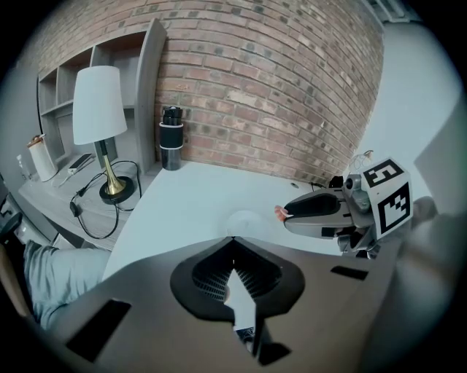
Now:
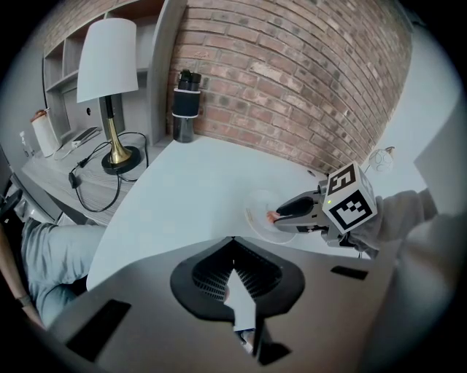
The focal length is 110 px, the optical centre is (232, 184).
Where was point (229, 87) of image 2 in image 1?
[209, 116]
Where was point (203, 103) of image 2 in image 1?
[187, 132]
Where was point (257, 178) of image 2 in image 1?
[239, 199]
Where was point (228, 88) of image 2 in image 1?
[208, 117]
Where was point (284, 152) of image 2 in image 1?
[267, 169]
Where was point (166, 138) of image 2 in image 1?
[156, 165]
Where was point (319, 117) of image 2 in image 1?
[296, 133]
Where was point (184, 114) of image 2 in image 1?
[170, 146]
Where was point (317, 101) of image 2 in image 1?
[292, 119]
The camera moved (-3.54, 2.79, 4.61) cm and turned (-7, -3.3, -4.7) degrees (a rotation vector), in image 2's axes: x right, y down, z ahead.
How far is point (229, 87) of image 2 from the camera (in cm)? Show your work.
Same point in image 1: (209, 116)
Lens distortion: too large to triangulate
Depth ≈ 34.7 cm
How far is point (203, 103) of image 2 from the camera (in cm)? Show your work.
Same point in image 1: (187, 132)
Lens distortion: too large to triangulate
Depth ≈ 38.6 cm
